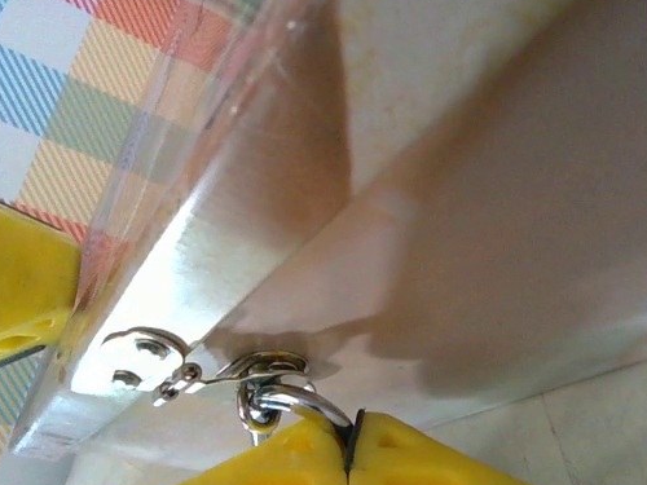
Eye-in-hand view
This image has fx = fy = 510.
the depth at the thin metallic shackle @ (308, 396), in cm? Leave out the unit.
8.5
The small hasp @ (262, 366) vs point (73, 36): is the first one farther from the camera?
no
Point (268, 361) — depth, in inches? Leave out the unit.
3.4
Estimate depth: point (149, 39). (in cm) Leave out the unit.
70.9
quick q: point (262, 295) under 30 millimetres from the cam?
no
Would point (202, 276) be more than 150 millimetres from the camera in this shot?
no
